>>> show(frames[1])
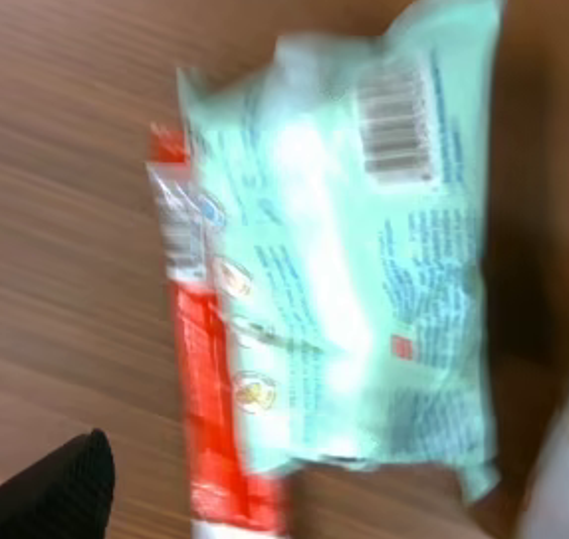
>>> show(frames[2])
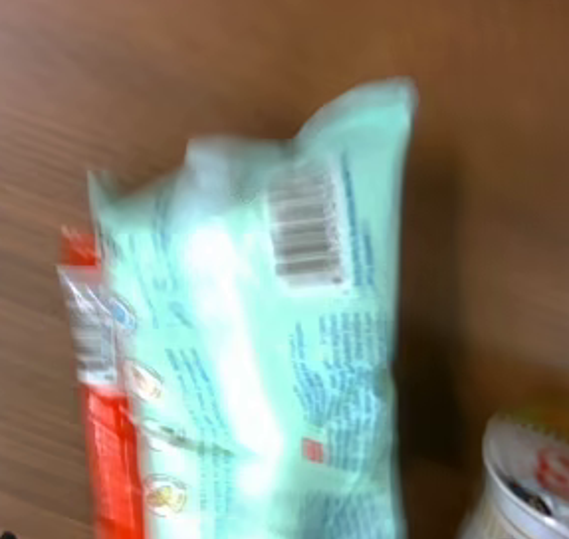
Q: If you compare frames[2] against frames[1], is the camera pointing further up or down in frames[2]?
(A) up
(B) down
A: A
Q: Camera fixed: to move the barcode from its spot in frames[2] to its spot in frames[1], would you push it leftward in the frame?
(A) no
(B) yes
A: A
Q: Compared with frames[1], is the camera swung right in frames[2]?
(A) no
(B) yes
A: B
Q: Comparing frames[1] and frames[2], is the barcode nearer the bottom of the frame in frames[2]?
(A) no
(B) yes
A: B
